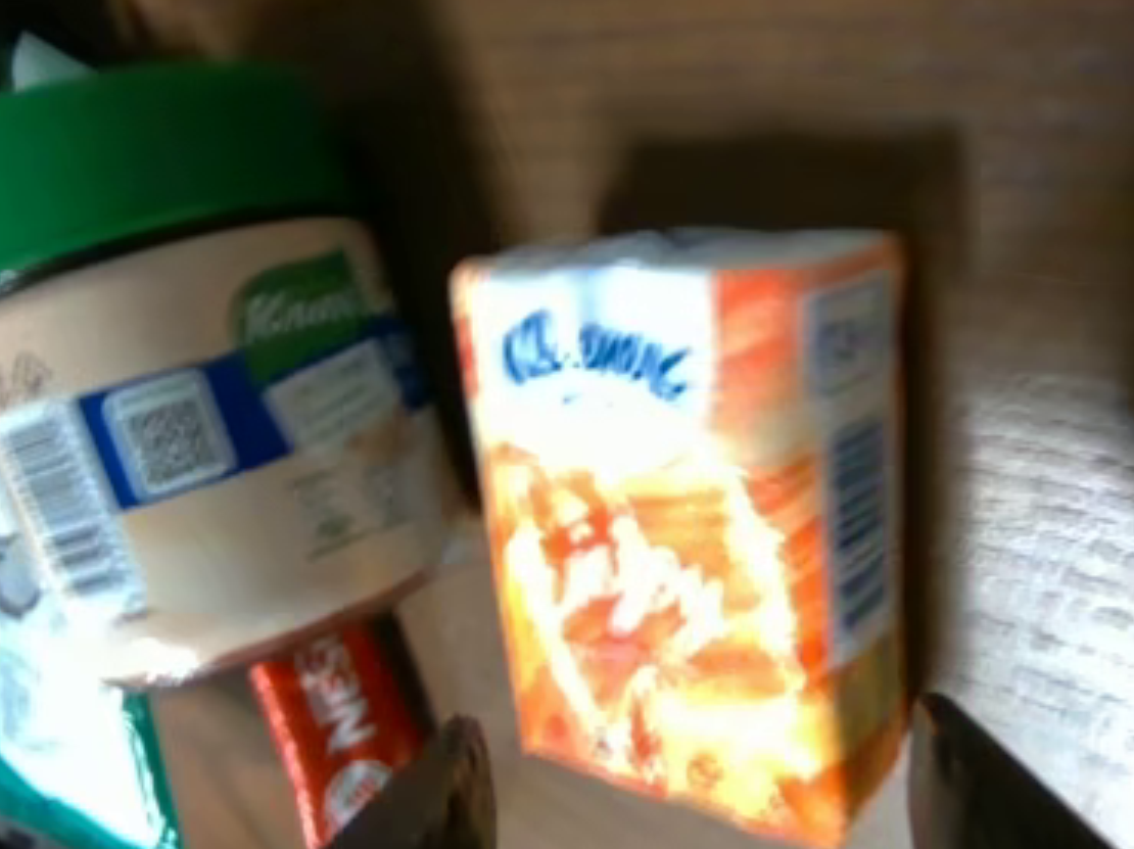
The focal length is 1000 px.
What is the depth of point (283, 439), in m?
0.139
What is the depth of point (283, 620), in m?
0.140
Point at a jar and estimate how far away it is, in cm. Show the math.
Position in the image: (173, 338)
Opposite edges: (68, 83), (292, 641)
Size in pixels = √((292 - 68)² + (641 - 83)²) = 601 px
Actual size ≈ 8.2 cm
Distance from the camera = focal length · actual size / size in pixels = 1000 · 8.2 / 601 = 13.6 cm
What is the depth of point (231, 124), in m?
0.141
